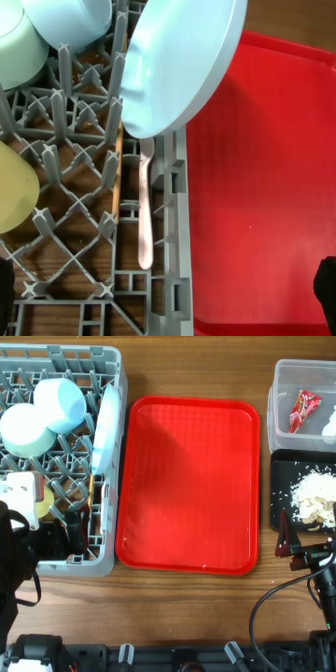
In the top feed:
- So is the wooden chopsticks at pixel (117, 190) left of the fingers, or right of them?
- left
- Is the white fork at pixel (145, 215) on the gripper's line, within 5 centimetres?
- no
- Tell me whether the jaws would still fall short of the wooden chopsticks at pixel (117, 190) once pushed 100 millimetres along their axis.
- yes
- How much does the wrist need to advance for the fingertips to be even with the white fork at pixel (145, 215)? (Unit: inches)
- 7.4 inches
